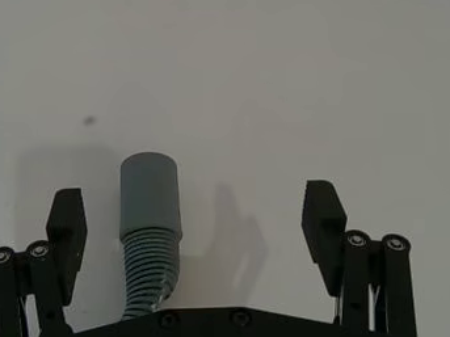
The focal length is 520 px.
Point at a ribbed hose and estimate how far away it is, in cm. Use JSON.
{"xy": [152, 262], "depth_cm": 20.3}
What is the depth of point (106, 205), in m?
0.253
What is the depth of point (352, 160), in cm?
27.5
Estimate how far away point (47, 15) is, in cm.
31.5
